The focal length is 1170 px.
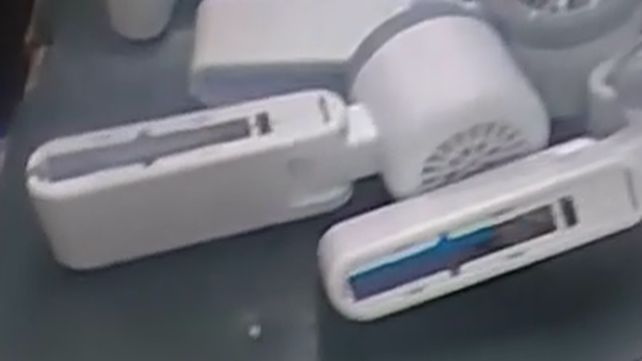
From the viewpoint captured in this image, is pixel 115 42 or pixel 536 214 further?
pixel 115 42

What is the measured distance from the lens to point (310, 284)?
37.9cm

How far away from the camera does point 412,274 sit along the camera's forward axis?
1.153 feet

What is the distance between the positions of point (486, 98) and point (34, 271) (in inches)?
6.27

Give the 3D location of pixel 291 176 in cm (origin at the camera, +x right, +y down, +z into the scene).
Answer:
(-1.0, -0.1, 38.5)

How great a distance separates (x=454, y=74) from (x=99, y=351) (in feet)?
0.48

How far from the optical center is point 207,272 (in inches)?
15.46

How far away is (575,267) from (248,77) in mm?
148

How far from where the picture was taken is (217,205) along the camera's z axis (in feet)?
1.27

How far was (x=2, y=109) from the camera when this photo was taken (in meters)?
0.82

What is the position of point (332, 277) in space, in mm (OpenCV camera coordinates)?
(4, 29, 354)

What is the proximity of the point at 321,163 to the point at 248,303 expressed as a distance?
0.05 m

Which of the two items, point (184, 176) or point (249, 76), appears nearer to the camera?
point (184, 176)

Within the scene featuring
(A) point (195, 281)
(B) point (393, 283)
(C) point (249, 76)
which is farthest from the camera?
(C) point (249, 76)

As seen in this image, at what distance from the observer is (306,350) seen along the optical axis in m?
0.38

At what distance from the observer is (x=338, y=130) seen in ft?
1.25

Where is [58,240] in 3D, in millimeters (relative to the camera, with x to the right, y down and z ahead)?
(-87, 20, 389)

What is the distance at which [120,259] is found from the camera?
396 millimetres

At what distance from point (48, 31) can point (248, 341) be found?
165 mm

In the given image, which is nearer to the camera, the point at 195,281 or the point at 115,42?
the point at 195,281

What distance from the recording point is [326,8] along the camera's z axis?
1.473 feet

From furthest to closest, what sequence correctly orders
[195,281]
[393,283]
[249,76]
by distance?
[249,76]
[195,281]
[393,283]

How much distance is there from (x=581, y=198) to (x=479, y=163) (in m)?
0.04
